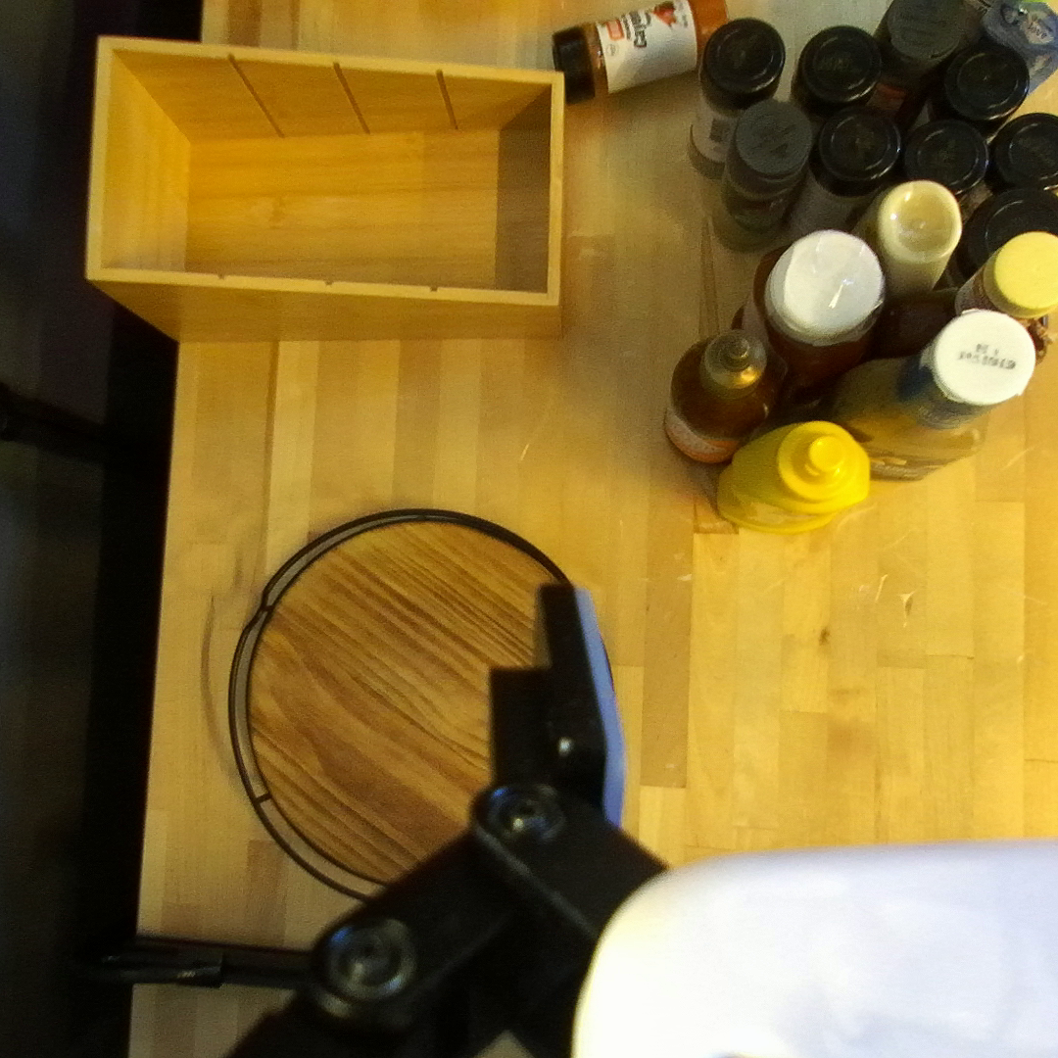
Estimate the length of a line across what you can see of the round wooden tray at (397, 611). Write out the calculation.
Real size ≈ 24.1 cm
Opposite edges: (302, 865), (442, 510)
Apparent size = √((442 − 302)² + (865 − 510)²) = 382 px
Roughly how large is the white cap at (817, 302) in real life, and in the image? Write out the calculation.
Real size ≈ 5.7 cm
Opposite edges: (799, 340), (852, 235)
Apparent size = √((852 − 799)² + (340 − 235)²) = 118 px
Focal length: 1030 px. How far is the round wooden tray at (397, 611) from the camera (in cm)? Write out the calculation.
Distance = focal length × real size / apparent size = 1030 × 24.1 / 382 = 65.0 cm
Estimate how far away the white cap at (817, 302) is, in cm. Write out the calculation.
Distance = focal length × real size / apparent size = 1030 × 5.7 / 118 = 49.8 cm
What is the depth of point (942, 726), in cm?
62.4
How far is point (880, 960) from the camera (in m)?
0.07
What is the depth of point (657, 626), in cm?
65.5
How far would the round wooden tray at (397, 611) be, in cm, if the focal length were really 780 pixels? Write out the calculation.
Distance = focal length × real size / apparent size = 780 × 24.1 / 382 = 49.2 cm
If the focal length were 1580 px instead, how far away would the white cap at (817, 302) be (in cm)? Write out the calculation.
Distance = focal length × real size / apparent size = 1580 × 5.7 / 118 = 76.3 cm
